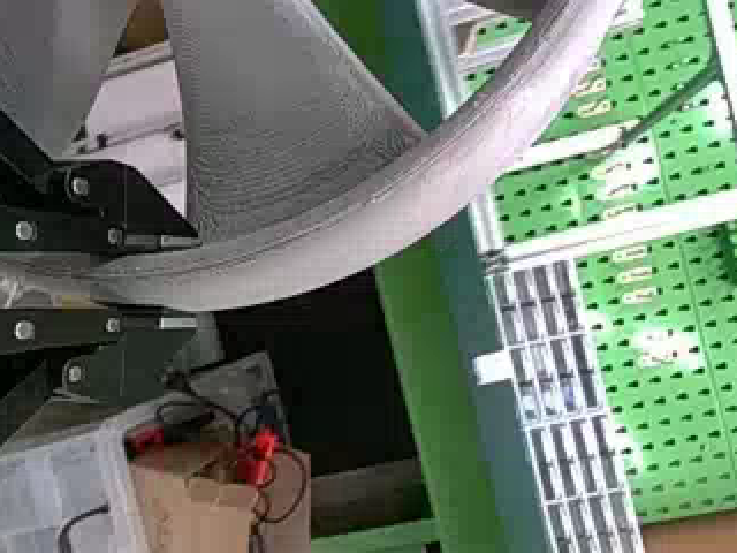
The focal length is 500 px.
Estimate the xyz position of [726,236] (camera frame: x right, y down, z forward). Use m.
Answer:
(0.811, -0.091, 1.074)

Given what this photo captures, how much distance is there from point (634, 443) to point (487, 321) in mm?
1028

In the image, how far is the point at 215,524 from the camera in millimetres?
690

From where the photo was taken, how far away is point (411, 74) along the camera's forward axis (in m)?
0.337

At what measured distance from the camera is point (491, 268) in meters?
0.365

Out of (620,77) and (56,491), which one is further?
(620,77)

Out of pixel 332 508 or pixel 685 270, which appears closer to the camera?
pixel 685 270

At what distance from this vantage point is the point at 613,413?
1.130 m

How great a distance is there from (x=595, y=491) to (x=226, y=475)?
733 mm

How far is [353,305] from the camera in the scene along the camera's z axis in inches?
50.17

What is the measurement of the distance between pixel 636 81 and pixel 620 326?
56.8 cm

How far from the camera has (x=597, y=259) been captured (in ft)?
3.700

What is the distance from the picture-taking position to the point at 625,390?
44.21 inches

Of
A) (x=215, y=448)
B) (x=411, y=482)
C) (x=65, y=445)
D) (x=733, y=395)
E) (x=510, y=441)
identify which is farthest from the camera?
(x=411, y=482)

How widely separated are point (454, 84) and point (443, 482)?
34.8 cm

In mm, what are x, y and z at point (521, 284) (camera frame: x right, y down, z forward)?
(317, 17, 1012)

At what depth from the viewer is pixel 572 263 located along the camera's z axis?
0.990 m

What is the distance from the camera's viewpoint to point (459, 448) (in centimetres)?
45.6

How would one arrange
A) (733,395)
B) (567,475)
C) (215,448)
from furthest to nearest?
(733,395) > (567,475) > (215,448)

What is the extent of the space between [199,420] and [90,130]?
1.868 ft

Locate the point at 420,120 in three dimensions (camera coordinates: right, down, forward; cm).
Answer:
(3.5, -10.5, 33.6)

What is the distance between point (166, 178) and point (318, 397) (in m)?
0.658

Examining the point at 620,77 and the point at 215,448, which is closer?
the point at 215,448
